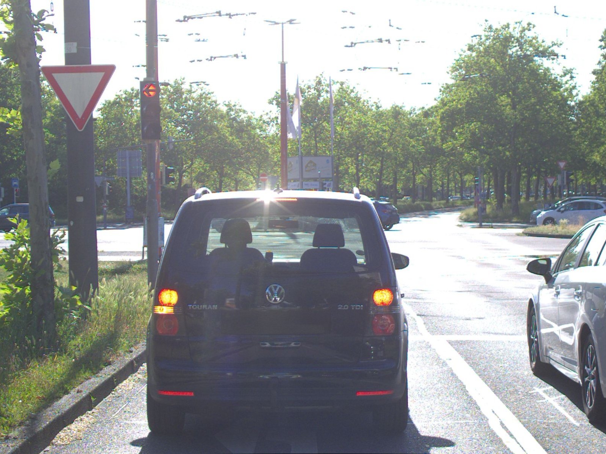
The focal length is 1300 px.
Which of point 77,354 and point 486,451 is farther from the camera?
point 77,354

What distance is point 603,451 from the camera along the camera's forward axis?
811cm

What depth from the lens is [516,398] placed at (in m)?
10.3

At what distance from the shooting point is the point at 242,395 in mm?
7964

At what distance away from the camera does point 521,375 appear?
11.8 m

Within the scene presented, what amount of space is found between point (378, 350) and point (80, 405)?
2.43m

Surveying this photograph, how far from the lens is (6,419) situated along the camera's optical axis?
330 inches

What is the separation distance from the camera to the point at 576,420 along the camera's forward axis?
31.0ft

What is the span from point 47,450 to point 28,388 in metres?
1.66

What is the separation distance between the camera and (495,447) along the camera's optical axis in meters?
8.19

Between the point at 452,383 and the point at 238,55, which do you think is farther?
the point at 238,55

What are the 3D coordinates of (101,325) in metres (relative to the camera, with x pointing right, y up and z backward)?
(-2.12, -1.03, -13.69)

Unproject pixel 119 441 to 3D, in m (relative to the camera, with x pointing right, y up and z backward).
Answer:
(-1.21, -1.41, -8.58)

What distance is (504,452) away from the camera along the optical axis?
806 centimetres

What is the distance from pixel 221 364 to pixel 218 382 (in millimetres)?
181

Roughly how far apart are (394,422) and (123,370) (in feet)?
11.5

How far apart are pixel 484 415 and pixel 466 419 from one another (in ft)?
0.96

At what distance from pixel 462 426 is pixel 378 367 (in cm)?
137

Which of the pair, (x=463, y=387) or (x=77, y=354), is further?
(x=77, y=354)

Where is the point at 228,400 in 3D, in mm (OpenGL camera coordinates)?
(-455, -1060, -7971)

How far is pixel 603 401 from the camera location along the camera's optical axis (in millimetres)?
8958

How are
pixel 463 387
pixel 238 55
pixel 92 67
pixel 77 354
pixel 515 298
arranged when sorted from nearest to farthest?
pixel 463 387 < pixel 77 354 < pixel 92 67 < pixel 515 298 < pixel 238 55

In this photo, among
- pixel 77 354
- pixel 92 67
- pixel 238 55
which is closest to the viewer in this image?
pixel 77 354
